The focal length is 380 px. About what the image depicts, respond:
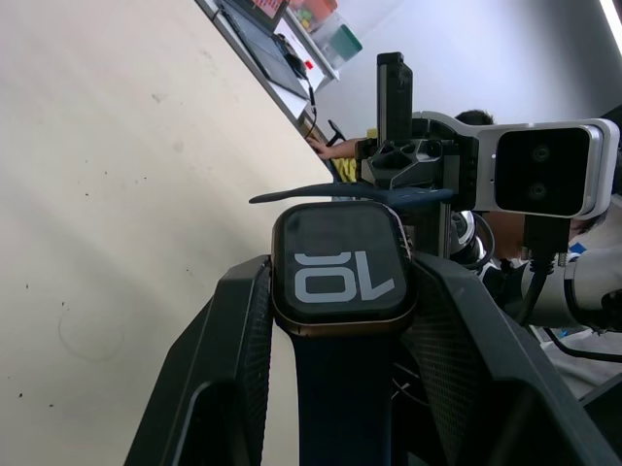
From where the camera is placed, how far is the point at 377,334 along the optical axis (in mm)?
86

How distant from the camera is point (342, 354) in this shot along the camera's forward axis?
90 mm

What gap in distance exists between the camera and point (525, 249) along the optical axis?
0.667 ft

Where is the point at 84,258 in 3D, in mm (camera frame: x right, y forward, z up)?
(-111, 186, -13)

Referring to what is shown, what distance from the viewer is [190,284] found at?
23.9 cm

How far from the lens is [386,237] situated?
9.8 cm

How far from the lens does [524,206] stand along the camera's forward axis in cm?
18.6

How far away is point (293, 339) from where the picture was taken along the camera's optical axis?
8.9 centimetres

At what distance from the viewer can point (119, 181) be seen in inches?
9.33

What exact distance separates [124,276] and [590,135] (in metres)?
0.230

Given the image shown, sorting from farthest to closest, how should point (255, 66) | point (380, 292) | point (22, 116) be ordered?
point (255, 66)
point (22, 116)
point (380, 292)

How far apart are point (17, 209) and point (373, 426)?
0.583 feet

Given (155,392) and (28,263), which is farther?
(28,263)

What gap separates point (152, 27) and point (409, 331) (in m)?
0.453

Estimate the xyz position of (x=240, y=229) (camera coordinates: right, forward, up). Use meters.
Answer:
(-0.060, 0.327, 0.002)

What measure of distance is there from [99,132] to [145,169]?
3.6 centimetres

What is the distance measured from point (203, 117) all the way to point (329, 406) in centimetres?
36.0

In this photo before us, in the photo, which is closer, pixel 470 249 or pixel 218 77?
pixel 470 249

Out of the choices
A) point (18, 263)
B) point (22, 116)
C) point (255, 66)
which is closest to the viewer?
point (18, 263)

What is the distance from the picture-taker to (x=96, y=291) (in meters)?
0.181

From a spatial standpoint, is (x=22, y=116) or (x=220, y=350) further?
(x=22, y=116)

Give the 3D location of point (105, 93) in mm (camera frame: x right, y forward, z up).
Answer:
(-150, 277, 101)
